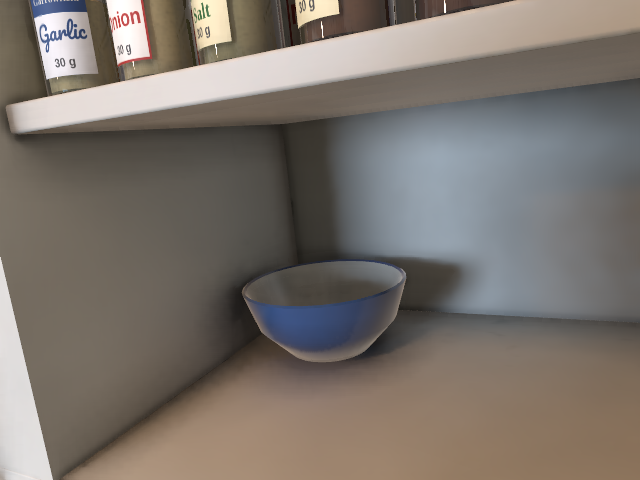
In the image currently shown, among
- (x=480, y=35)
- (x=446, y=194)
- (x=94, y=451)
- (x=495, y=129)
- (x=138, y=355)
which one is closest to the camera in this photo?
(x=480, y=35)

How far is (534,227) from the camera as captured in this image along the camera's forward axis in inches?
17.87

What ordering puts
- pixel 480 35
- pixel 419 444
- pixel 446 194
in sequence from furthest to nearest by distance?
pixel 446 194 > pixel 419 444 > pixel 480 35

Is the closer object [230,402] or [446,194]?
[230,402]

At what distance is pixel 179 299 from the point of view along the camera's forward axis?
1.301 feet

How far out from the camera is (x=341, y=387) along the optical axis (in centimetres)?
37.7

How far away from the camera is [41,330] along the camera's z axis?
11.54 inches

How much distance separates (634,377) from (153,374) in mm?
338

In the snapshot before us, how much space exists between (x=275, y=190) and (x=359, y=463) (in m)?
0.307

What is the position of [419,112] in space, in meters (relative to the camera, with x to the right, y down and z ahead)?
(0.093, -0.120, 0.475)

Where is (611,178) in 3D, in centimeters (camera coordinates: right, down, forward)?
(24.2, -5.1, 42.0)

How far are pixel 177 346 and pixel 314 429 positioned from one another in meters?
0.133

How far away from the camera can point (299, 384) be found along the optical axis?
15.29 inches

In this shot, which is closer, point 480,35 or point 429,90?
point 480,35

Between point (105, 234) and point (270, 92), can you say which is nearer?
point (270, 92)

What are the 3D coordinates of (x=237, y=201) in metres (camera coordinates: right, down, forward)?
(-0.076, -0.036, 0.467)

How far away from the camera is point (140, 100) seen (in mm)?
233

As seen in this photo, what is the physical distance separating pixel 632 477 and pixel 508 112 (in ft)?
0.977

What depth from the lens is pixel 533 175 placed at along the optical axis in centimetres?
44.5

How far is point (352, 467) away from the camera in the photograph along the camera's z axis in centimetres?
28.4

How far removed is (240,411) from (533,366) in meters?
0.218

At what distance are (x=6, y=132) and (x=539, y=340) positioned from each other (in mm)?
406

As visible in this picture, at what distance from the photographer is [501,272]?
0.475 meters
